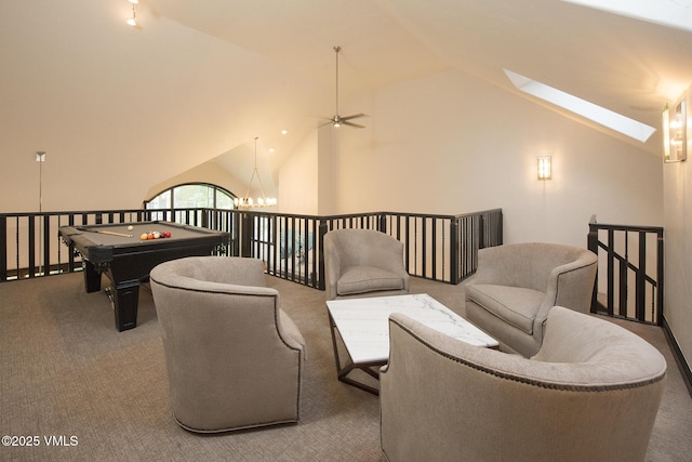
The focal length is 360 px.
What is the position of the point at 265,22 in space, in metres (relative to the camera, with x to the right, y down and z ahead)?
(-1.03, -2.67, 4.63)

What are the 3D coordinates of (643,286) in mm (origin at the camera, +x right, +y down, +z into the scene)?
(2843, 526, 3455)

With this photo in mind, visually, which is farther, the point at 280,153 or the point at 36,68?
the point at 280,153

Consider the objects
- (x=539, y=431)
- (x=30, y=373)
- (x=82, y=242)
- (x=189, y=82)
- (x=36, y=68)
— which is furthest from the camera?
(x=189, y=82)

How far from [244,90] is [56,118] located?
8.95ft

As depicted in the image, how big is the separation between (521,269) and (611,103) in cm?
173

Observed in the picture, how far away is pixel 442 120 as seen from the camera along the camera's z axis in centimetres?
669

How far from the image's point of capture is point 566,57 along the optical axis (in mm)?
2666

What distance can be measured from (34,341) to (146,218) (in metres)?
4.15

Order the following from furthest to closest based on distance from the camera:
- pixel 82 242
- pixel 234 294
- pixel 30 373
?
pixel 82 242, pixel 30 373, pixel 234 294

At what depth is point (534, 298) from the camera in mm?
2664

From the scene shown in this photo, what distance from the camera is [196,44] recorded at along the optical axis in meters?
4.96

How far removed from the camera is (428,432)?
113 centimetres

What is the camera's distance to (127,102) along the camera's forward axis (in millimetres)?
5270

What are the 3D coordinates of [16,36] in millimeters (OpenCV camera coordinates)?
(-3532, -2088, 3883)

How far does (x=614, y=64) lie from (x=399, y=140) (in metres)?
5.17

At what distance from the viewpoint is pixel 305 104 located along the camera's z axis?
7.76m

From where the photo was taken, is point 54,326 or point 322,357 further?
point 54,326

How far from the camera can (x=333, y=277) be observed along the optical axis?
3.26m

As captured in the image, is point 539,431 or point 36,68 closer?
point 539,431

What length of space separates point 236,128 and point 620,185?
21.1 ft

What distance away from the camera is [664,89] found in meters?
2.52

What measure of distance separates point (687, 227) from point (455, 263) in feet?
7.91
